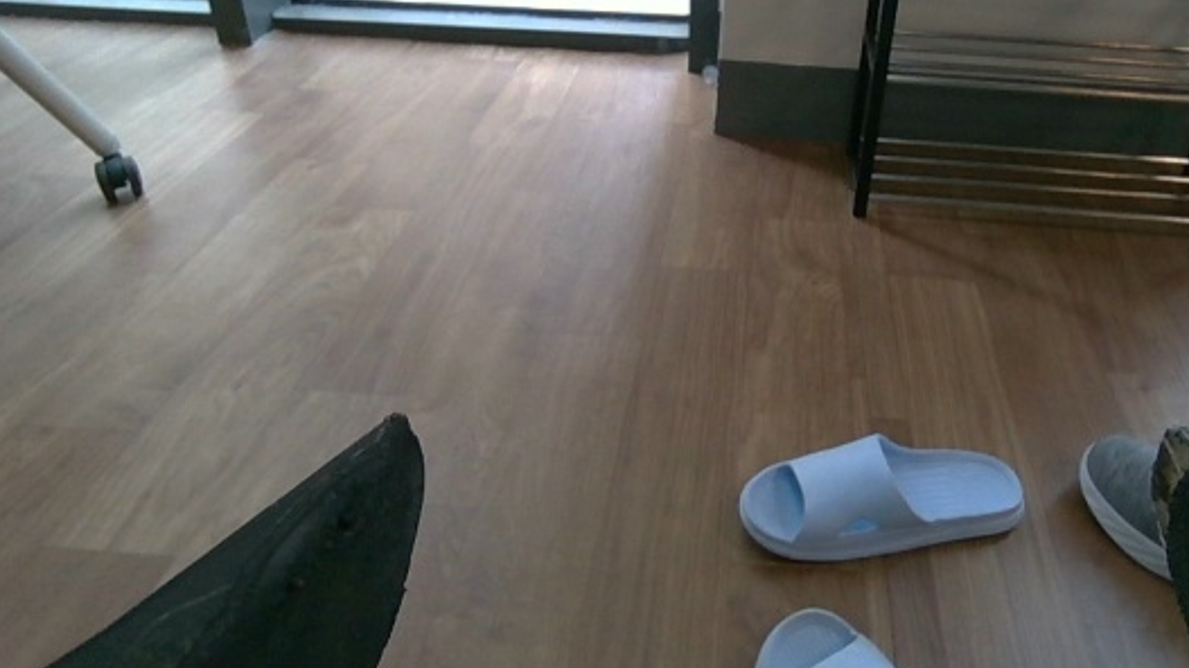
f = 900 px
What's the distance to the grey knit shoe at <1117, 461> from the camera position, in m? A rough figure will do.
Around 0.76 m
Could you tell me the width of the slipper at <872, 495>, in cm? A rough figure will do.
Around 9 cm
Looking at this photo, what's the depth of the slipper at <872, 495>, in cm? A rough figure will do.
Around 69 cm
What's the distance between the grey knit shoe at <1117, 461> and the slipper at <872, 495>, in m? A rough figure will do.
Around 0.23 m
